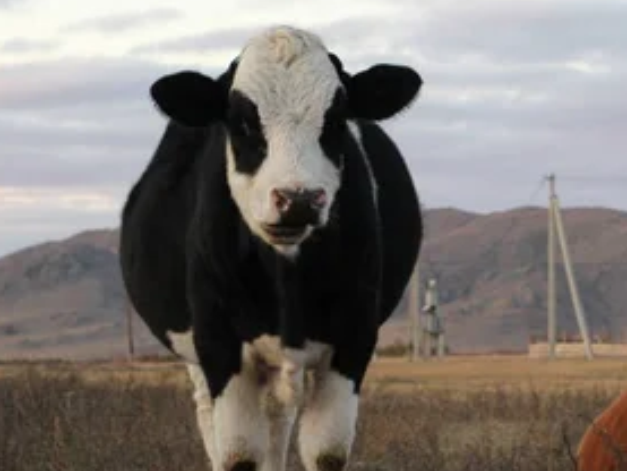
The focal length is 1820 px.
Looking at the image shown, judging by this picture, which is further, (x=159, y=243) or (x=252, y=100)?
(x=159, y=243)

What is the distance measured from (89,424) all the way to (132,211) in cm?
473

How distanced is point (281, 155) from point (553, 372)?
37.9 m

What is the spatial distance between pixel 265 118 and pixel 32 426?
777 centimetres

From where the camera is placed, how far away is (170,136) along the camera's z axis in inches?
441

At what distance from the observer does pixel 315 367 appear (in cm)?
938

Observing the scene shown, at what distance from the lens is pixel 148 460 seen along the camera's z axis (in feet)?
42.5

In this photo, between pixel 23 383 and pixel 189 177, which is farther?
pixel 23 383

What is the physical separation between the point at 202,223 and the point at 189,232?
0.45 meters

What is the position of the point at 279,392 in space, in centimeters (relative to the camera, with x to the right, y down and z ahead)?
(-17, 80, 927)

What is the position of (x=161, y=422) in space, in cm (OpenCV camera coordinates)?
(-137, 169, 1657)

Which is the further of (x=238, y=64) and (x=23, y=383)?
(x=23, y=383)

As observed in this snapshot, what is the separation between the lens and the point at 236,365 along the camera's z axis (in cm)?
931

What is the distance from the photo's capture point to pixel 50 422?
653 inches

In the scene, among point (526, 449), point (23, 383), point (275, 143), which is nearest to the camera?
point (275, 143)

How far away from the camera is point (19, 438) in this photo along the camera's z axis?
15023 millimetres

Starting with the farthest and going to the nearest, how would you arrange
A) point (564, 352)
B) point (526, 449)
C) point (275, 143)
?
point (564, 352), point (526, 449), point (275, 143)

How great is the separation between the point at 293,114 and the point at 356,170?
0.82 m

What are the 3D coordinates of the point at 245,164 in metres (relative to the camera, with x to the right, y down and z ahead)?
(-0.32, -0.34, 8.76)

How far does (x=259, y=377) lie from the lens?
9454 millimetres

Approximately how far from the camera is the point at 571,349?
72.2 meters

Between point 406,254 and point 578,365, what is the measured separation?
134 feet

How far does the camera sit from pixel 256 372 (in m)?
9.42
